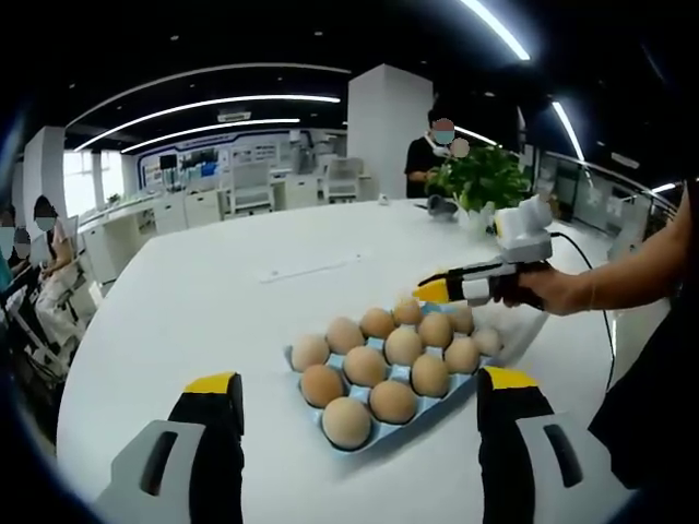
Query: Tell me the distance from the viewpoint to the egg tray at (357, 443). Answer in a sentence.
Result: Seen from the camera, the egg tray at (357, 443) lies at a depth of 0.15 meters.
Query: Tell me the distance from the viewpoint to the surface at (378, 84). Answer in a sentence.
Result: Seen from the camera, the surface at (378, 84) lies at a depth of 2.59 meters.
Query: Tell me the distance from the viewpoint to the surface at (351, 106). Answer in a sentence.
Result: Seen from the camera, the surface at (351, 106) lies at a depth of 3.27 meters.
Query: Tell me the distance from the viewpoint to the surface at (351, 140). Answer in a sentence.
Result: Seen from the camera, the surface at (351, 140) lies at a depth of 3.47 meters.
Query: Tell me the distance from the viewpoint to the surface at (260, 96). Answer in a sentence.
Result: Seen from the camera, the surface at (260, 96) lies at a depth of 3.52 meters.
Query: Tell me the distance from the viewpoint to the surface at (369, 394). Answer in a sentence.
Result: Seen from the camera, the surface at (369, 394) lies at a depth of 0.19 meters.
